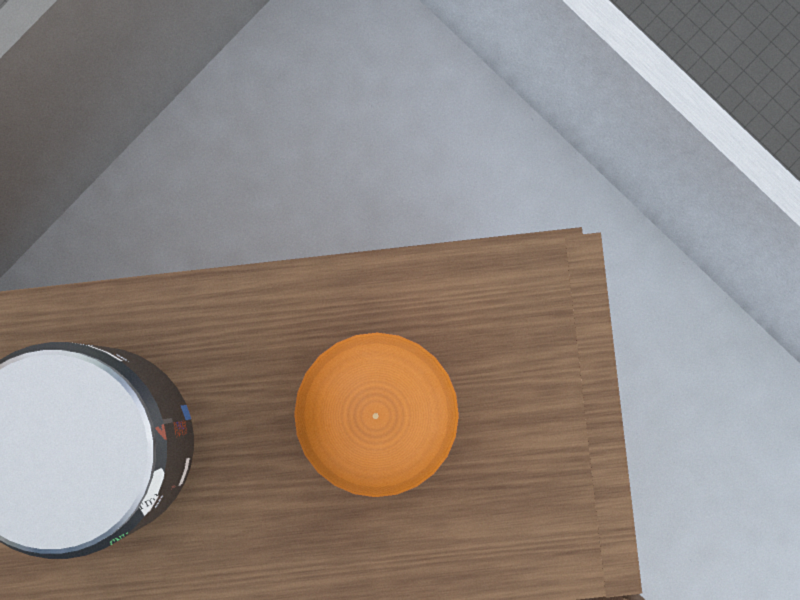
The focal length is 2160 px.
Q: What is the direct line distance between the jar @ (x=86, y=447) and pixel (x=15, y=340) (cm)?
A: 16.1
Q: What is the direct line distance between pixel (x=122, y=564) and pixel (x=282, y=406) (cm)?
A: 10.6
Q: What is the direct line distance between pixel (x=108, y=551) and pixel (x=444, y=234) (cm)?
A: 81.2
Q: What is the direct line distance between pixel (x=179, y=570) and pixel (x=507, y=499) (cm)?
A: 15.8
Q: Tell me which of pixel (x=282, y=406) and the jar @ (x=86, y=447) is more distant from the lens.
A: pixel (x=282, y=406)
